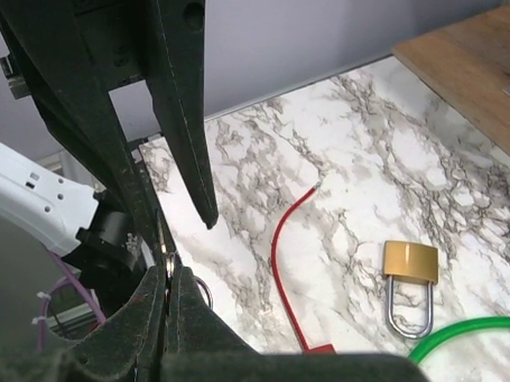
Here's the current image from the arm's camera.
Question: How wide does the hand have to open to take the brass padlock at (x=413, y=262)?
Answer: 48 millimetres

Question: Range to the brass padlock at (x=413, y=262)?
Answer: 491 millimetres

